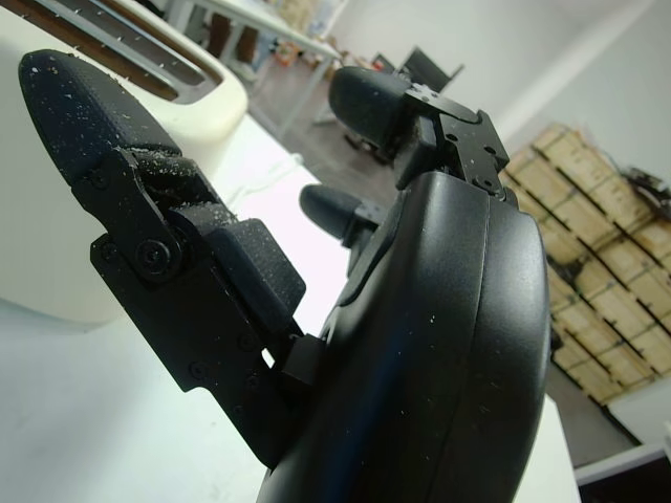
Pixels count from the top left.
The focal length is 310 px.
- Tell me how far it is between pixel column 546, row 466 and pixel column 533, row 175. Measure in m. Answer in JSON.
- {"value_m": 2.89}
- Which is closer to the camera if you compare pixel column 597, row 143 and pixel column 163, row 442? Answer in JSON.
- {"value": "pixel column 163, row 442"}
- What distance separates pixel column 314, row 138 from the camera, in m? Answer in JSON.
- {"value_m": 2.77}
